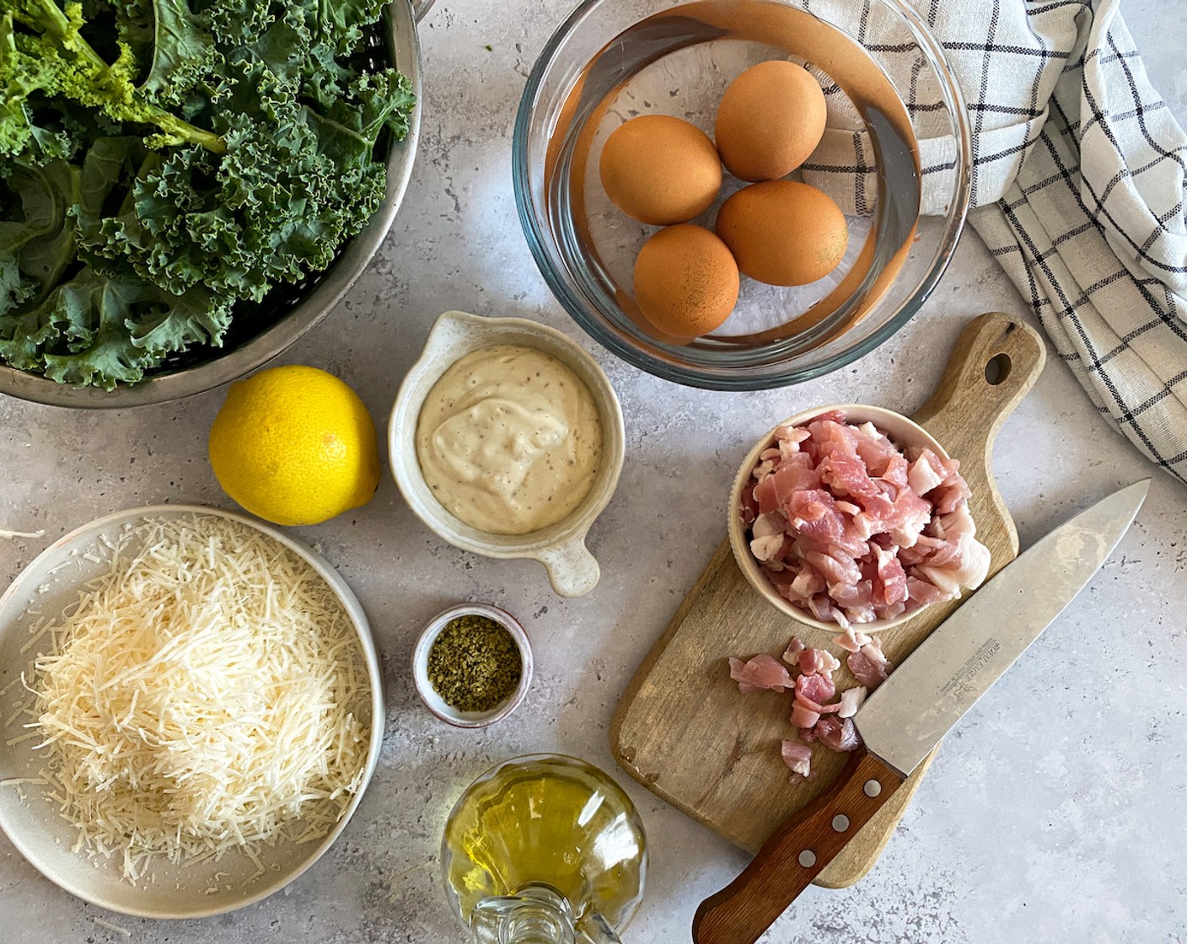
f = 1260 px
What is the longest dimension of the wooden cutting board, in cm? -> I make the wooden cutting board about 28.4 cm.
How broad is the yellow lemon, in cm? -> The yellow lemon: about 6.8 cm.
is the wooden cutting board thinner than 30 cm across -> yes
